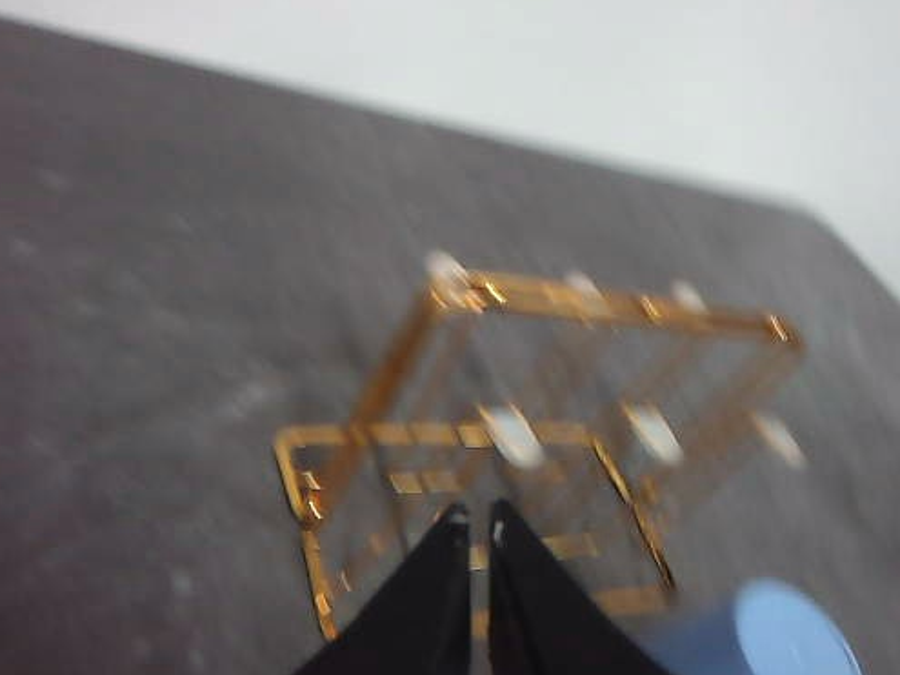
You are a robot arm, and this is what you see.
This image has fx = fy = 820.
Q: Along the approach axis only, how far from the fingertips to the cupholder at [430, 439] in cm? Answer in JSON.
A: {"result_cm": 34.7}
Q: How far to the side of the end effector does the cupholder at [430, 439] lie in cm? Answer in JSON. Use signs: + is left.
A: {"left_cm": 3.1}
